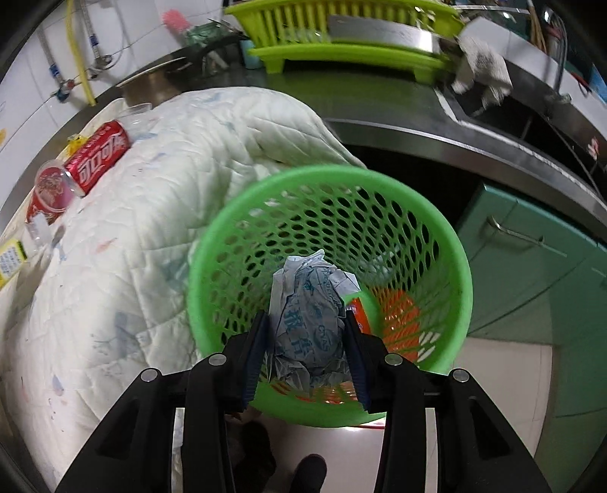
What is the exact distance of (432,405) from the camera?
2.42 inches

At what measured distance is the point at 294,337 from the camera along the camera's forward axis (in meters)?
0.098

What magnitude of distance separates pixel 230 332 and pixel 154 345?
8.1 cm

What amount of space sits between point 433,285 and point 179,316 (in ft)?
0.901

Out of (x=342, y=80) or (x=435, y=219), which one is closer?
(x=435, y=219)

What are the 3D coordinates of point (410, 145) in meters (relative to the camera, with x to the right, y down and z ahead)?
(0.118, -0.124, 0.214)

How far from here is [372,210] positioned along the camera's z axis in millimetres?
284

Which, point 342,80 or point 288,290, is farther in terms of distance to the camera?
point 342,80

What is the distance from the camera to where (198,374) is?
65mm

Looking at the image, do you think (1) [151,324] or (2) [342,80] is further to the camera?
(2) [342,80]

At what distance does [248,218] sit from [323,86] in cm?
23.6

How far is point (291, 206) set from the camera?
295 mm

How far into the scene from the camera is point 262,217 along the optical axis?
282 millimetres

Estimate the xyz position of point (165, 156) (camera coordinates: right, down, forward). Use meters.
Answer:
(-0.150, -0.111, 0.207)

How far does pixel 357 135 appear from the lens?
23.0 centimetres

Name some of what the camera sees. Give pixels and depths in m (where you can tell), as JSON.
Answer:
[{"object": "green mesh basket", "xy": [450, 243]}, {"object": "sink", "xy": [505, 101]}, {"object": "crumpled paper wad", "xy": [309, 321], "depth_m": 0.099}]

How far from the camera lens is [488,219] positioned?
25.1cm

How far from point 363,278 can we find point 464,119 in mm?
313
